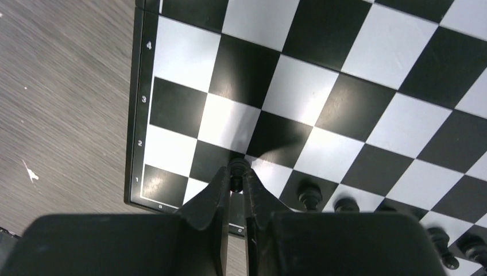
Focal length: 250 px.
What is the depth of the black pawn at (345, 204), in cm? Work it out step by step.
True span ~ 1.4 cm
Edges: (334, 204), (356, 204)
Apparent span = 356 - 334 = 22 px
Depth = focal length * true span / apparent span = 250 * 1.4 / 22 = 15.9 cm
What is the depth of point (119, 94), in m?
0.17
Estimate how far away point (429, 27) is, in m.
0.11
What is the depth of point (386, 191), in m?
0.16
